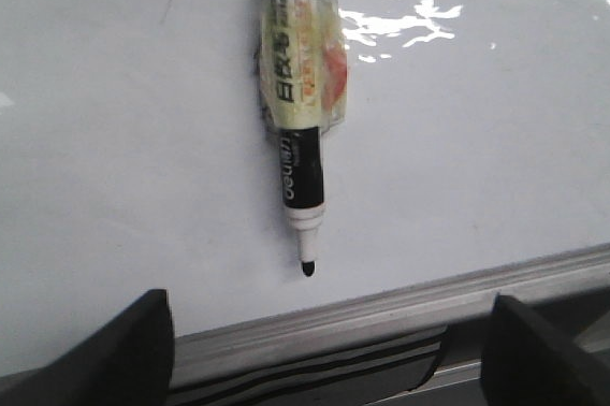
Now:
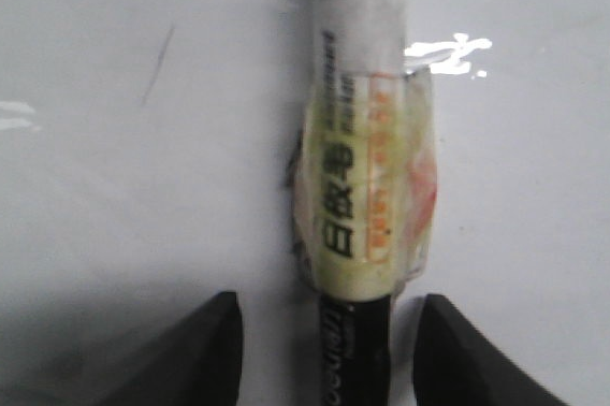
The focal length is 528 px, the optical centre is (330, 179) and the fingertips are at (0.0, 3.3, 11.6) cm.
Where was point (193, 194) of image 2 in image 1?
[196, 81]
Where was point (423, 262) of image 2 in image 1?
[342, 116]
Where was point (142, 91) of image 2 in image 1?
[161, 15]
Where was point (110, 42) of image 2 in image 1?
out of view
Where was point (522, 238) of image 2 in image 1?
[406, 103]
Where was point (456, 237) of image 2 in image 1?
[364, 105]
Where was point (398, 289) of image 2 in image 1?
[324, 128]
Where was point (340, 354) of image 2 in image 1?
[291, 164]
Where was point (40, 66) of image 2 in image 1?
[96, 0]
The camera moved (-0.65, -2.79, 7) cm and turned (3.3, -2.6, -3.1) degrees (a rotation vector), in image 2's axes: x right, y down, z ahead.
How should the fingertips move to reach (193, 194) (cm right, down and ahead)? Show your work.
Same point in image 1: (196, 81)
Lens distortion: small
Without the rotation = (196, 81) rotated by (-3.3, 2.6, 3.1) degrees = (227, 107)
Parallax in y = 107 − 194 = -87 px
Pixels from centre = 107 − 179 = -72 px
Depth = (focal length × move down − pixels from centre × move ahead) / parallax = (528 × (-2.79) − (-72) × 7) / (-87) = (-1473.12 − (-504)) / (-87) = -969.12 / (-87) = 11.1 cm
Right of the camera = (x − centre x) × depth / focal length = (193 − 330) × 11.1 / 528 = -2.9 cm
Down from the camera = (y − centre y) × depth / focal length = (194 − 179) × 11.1 / 528 = 0.3 cm
Offset = (right, down, depth) − fingertips = (-2.9, 0.3, 11.1) − (0.0, 3.3, 11.6) = (-2.9, -3.0, -0.5) cm
Is that point where the fingertips would close? no
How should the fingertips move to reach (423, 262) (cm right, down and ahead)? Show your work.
Same point in image 1: (342, 116)
Lens distortion: small
Without the rotation = (342, 116) rotated by (-3.3, 2.6, 3.1) degrees = (368, 148)
Parallax in y = 148 − 262 = -114 px
Pixels from centre = 148 − 179 = -31 px
Depth = (focal length × move down − pixels from centre × move ahead) / parallax = (528 × (-2.79) − (-31) × 7) / (-114) = (-1473.12 − (-217)) / (-114) = -1256.12 / (-114) = 11.0 cm
Right of the camera = (x − centre x) × depth / focal length = (423 − 330) × 11.0 / 528 = 1.9 cm
Down from the camera = (y − centre y) × depth / focal length = (262 − 179) × 11.0 / 528 = 1.7 cm
Offset = (right, down, depth) − fingertips = (1.9, 1.7, 11.0) − (0.0, 3.3, 11.6) = (1.9, -1.6, -0.6) cm
Is that point where the fingertips would close? maybe
